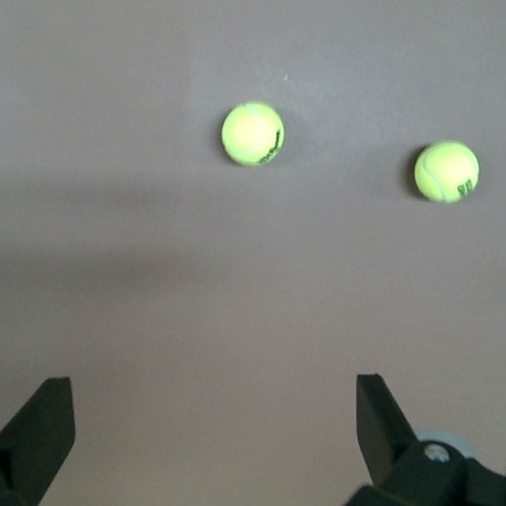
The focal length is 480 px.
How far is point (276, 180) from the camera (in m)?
0.57
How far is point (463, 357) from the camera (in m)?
0.62
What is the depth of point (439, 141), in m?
0.58
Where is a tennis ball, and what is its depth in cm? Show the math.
Pixel: (253, 125)
Opposite edges: (253, 102), (253, 165)
Apparent size = 165 - 102 = 63 px
Actual size ≈ 6.7 cm
Depth = focal length * actual size / apparent size = 480 * 6.7 / 63 = 51.0 cm
